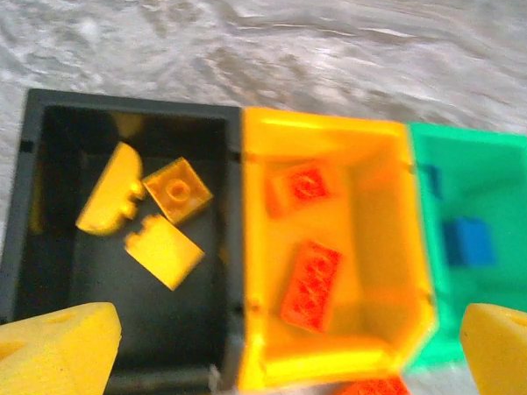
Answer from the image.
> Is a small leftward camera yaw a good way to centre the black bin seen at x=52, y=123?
Yes.
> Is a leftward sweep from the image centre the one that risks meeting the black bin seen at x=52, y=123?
Yes.
